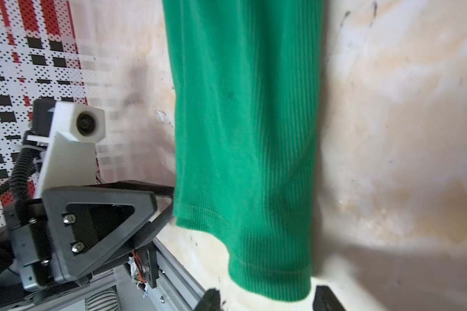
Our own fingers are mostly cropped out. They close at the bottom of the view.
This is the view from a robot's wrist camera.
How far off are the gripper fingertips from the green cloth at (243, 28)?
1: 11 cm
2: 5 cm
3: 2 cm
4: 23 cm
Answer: 1
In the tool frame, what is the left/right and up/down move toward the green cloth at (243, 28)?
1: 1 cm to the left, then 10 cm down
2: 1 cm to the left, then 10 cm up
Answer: 2
